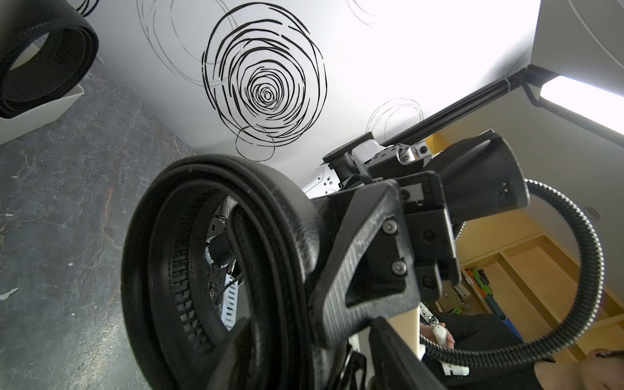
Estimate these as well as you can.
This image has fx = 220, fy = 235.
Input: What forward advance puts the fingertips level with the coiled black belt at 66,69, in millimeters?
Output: Close to 255 millimeters.
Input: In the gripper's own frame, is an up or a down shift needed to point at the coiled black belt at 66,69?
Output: Shift up.
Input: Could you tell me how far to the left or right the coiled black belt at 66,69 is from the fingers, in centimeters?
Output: 31.1 centimeters to the left.
